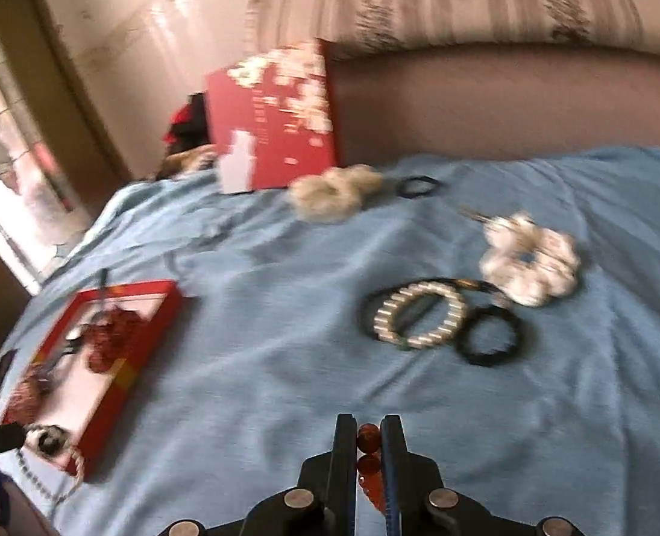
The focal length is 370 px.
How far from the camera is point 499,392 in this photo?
0.745 feet

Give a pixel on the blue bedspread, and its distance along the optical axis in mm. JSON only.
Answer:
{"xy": [639, 395], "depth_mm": 174}

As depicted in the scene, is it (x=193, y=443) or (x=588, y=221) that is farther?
(x=588, y=221)

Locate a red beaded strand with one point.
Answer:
(369, 465)

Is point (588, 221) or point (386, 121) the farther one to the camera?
point (386, 121)

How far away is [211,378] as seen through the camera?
321 millimetres

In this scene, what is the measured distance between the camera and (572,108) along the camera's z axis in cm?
42.8

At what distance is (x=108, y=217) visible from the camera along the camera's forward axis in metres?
0.818

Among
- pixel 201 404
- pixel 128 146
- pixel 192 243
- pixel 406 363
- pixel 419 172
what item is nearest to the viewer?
pixel 406 363

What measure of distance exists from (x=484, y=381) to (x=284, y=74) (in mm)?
514

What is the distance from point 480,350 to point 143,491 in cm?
30.4

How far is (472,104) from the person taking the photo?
0.502 meters

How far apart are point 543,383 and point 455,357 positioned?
0.071 meters

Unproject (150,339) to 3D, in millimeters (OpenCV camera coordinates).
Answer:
(-207, 74, 384)

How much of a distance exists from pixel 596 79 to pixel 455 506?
0.590 metres

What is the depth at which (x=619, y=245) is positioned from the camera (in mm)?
279

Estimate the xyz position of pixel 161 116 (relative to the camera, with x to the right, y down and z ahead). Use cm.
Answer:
(-57.9, -53.9, 110.8)

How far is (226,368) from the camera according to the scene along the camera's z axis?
32.6 centimetres

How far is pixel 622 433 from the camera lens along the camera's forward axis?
16.3 cm
